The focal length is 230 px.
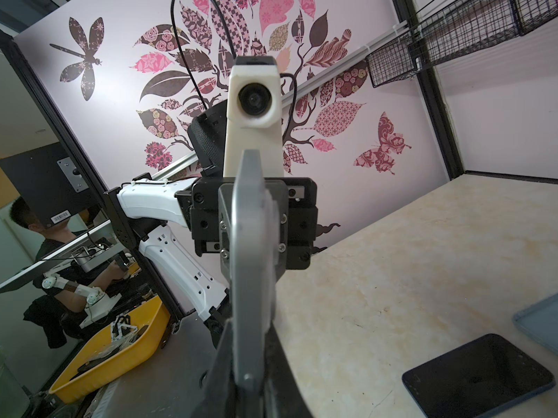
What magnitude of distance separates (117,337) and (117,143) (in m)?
0.651

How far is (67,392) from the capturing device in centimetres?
61.2

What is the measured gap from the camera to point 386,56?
28.30 inches

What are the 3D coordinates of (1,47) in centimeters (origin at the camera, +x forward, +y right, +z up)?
(52.0, -74.7, 40.7)

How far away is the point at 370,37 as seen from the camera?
720 mm

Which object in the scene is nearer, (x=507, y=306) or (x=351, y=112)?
(x=507, y=306)

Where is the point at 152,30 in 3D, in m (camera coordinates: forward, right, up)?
(0.606, -0.360, 0.477)

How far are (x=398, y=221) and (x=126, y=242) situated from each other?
70.5 cm

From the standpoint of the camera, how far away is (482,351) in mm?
365

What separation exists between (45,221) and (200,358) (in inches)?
25.15

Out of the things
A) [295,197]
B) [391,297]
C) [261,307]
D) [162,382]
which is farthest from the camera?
[162,382]

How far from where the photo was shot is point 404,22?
0.701 meters

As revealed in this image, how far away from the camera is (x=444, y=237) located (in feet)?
1.944

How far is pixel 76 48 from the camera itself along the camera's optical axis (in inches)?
22.79

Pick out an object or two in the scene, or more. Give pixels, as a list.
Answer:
- blue-grey case [557, 326]
- phone [248, 235]

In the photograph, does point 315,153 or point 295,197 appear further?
point 315,153

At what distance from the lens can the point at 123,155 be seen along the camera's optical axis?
2.166ft

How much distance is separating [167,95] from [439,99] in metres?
0.821
